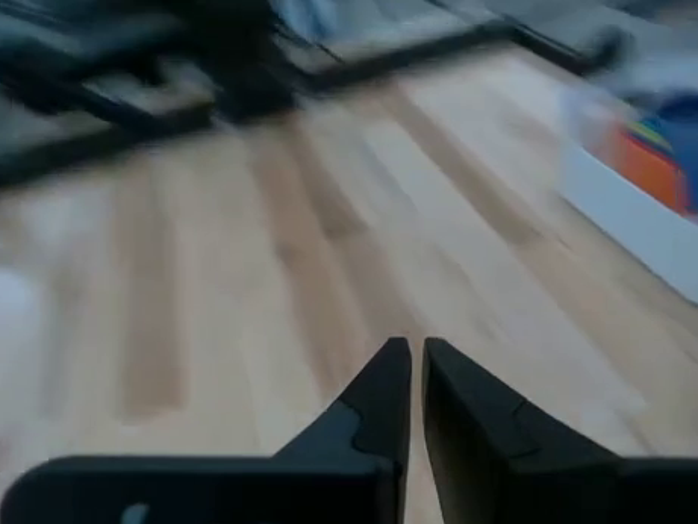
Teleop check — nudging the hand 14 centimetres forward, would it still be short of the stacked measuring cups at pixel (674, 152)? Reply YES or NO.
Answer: YES
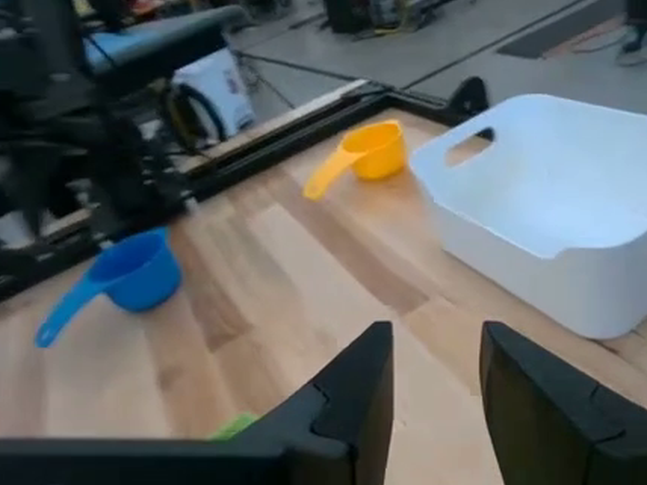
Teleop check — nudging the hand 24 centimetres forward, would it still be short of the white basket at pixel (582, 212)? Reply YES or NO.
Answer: YES
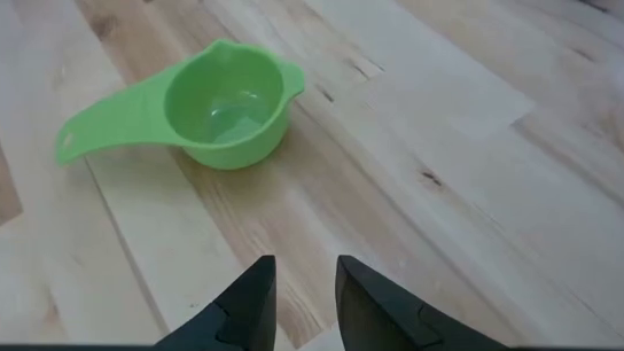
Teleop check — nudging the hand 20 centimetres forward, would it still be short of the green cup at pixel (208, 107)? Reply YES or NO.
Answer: NO
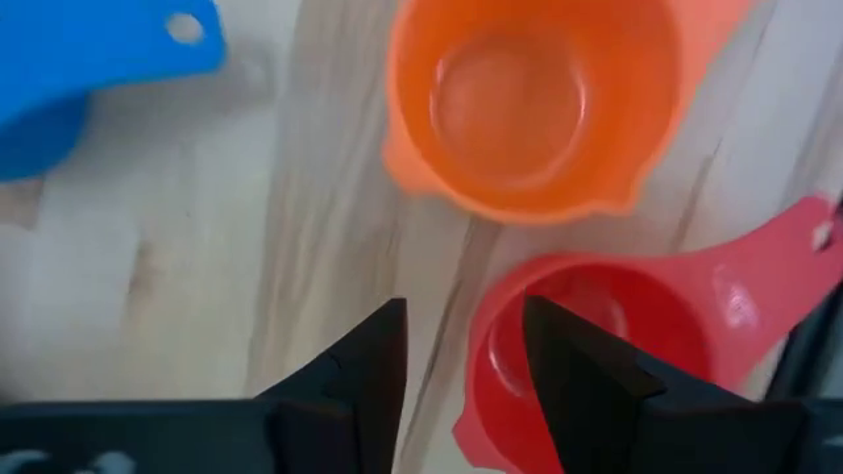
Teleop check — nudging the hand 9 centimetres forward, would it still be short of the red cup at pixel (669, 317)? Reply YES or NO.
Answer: NO
